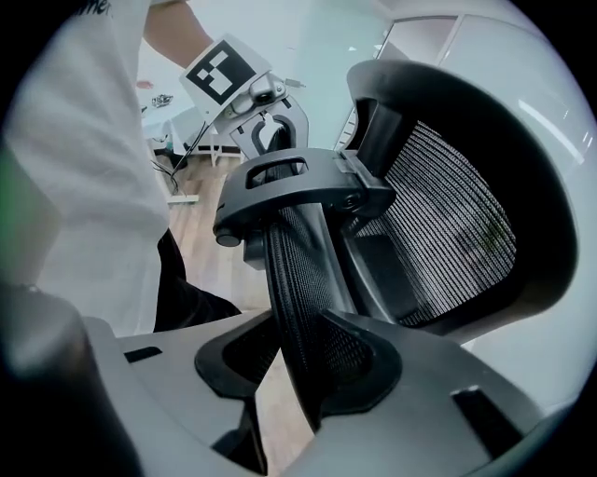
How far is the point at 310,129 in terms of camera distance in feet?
4.997

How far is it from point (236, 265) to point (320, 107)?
190.1 centimetres

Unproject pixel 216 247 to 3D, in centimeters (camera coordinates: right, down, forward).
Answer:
(-58.9, 7.2, 92.0)

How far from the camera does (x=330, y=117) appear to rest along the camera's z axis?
4.670ft

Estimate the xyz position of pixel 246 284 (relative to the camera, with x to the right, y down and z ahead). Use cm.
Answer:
(-34.1, 30.6, 85.3)

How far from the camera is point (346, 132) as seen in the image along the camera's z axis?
1.659 metres

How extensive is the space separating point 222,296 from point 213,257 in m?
0.279

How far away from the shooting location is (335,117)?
1428 millimetres

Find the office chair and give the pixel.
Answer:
(534,210)

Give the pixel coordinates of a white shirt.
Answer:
(84, 177)

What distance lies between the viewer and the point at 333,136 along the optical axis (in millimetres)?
1650

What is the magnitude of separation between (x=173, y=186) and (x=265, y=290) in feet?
4.403

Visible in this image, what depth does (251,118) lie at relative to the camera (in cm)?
14.4

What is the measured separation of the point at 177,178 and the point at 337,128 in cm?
199.9

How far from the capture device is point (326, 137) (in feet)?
5.414

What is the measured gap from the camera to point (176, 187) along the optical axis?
1.082 m
